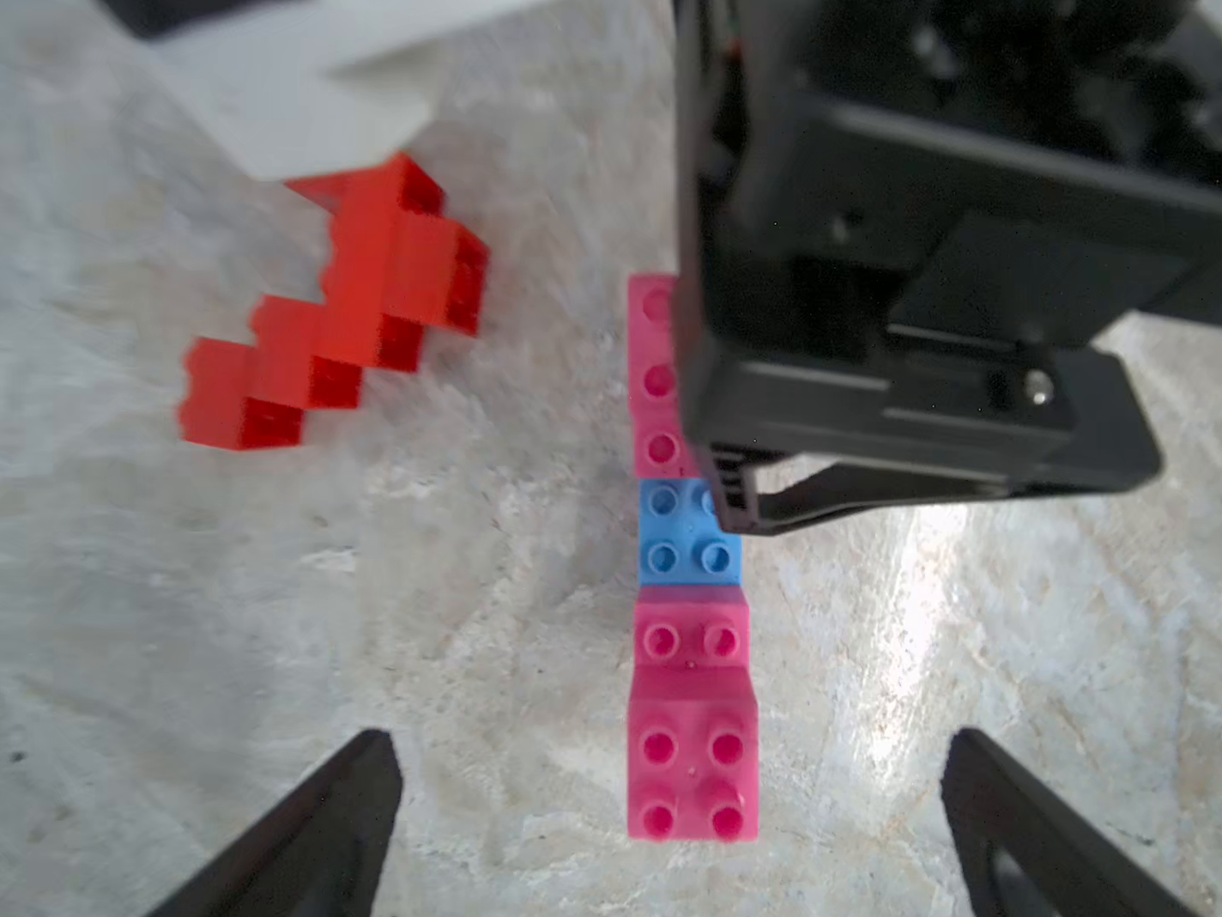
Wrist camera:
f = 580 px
(1) Scanning this photo from top to bottom, which do you reach first, the red lego at (224, 420) or the pink brick at (693, 709)?
Solution: the red lego
(2) If you number the objects in this photo along a horizontal line so that the blue brick at (687, 555) gets a smaller number than the red lego at (224, 420), do you start counting from the left or right?
Solution: right
(3) Swinging the camera left or right: which one points it more away from the red lego at (224, 420)?
Solution: right
